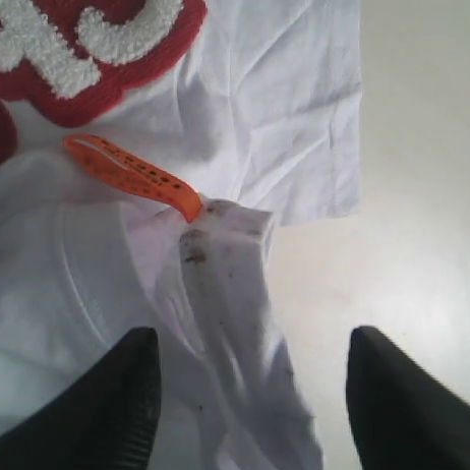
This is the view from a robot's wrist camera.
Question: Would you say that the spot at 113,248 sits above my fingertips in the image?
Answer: yes

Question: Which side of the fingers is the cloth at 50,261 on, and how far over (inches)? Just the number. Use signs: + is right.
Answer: -2.4

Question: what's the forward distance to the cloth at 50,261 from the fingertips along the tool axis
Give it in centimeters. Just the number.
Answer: 3.9

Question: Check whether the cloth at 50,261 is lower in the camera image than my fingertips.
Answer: no

